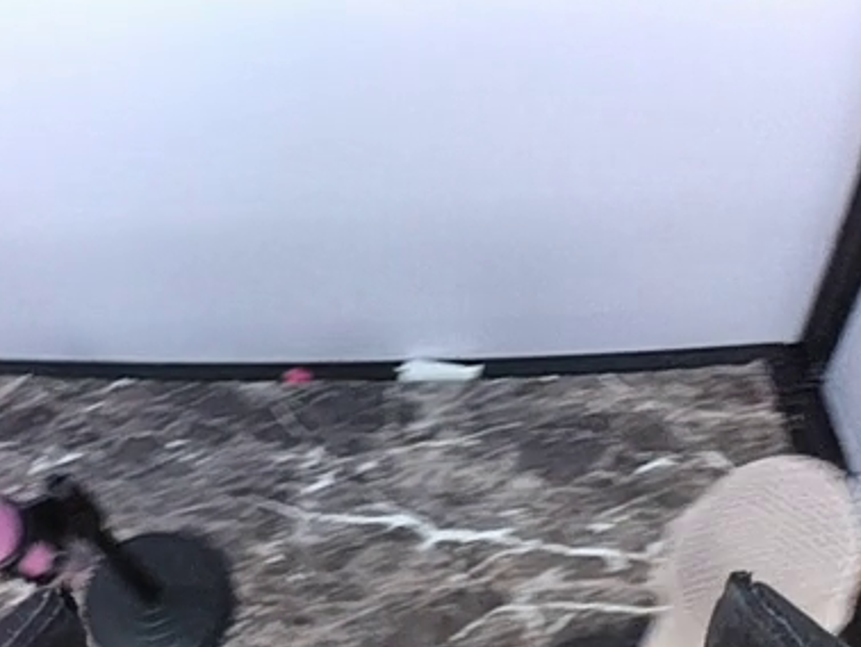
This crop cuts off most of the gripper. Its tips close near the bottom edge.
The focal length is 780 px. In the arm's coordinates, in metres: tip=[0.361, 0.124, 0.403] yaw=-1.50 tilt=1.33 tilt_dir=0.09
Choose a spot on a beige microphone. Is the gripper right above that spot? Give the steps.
Beige microphone: at (780, 520)
Where the gripper would land: below the picture
Gap right in the picture ~ 0.083 m
Gap up in the picture ~ 0.042 m
Picture right, in the arm's axes = (cos(yaw), sin(yaw)) = (cos(-1.50), sin(-1.50)) = (0.071, -0.997)
Picture up, in the arm's axes = (-sin(yaw), cos(yaw)) = (0.997, 0.071)
Move = gap right * picture right + gap up * picture up = 0.083 * (0.071, -0.997) + 0.042 * (0.997, 0.071) = (0.048, -0.080) m
New position = tip + move = (0.361, 0.124) + (0.048, -0.080) = (0.409, 0.044) m
Length of the move = sqrt(0.048**2 + (-0.080)**2) = 0.093 m
Lined up (within 0.02 m)? 0.093 >= 0.02, so no
